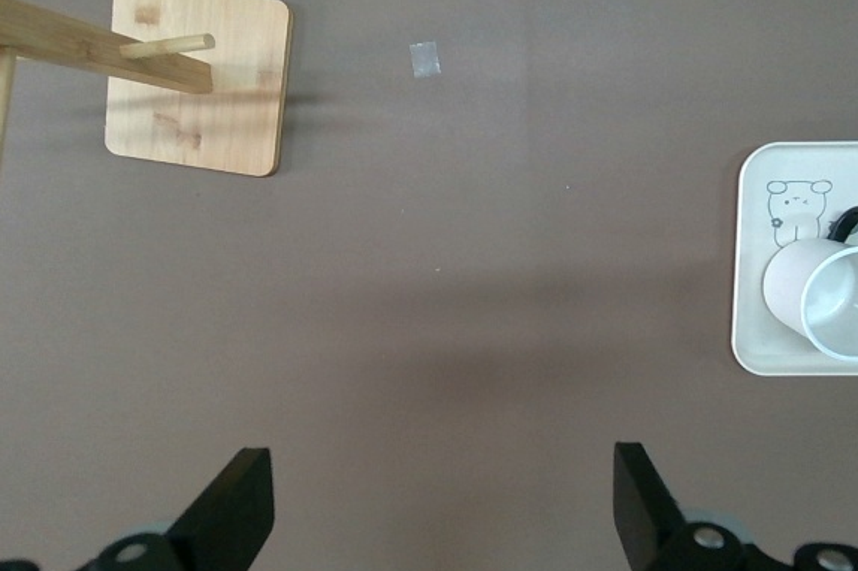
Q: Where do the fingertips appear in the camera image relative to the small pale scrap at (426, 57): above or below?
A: below
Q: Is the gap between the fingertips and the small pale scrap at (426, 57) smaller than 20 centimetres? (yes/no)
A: no
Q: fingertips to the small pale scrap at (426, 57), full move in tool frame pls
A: left 4.1 centimetres, then up 19.5 centimetres, then forward 38.0 centimetres
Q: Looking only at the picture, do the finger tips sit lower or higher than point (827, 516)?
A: higher
